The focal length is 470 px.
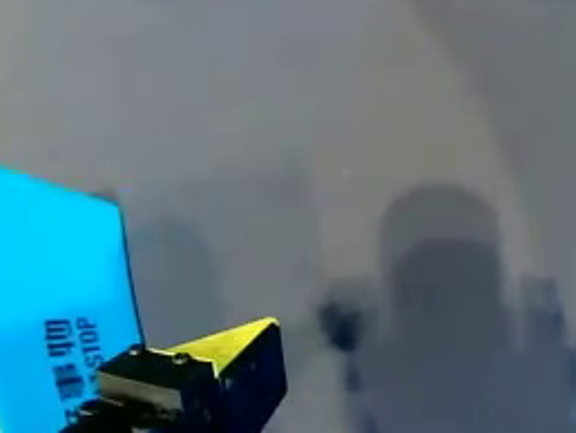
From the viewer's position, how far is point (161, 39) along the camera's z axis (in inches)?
13.48

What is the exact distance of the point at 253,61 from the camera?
31.3 cm

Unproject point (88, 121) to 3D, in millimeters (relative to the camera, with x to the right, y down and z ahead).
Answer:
(-167, -67, 355)

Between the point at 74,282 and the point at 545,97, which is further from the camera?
the point at 74,282

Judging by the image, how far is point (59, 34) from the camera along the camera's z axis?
38.7 centimetres

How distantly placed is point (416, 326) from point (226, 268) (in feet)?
0.398

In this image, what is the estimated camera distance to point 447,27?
0.892 feet

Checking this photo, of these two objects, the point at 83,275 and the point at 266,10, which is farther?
the point at 266,10

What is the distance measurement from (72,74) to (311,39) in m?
0.220

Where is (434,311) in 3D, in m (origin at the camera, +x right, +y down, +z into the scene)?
(0.080, 0.055, 0.256)

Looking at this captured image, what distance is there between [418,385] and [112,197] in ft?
0.797

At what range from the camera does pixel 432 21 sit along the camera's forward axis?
0.276 meters

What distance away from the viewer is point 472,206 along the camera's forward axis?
0.837 ft

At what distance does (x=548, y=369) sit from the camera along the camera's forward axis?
0.231 metres

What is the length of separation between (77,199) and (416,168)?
218 mm

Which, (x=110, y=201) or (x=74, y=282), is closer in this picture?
(x=74, y=282)

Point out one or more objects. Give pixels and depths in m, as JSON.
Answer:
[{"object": "blue shoebox", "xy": [56, 275], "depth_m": 0.254}]

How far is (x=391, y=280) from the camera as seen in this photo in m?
0.266
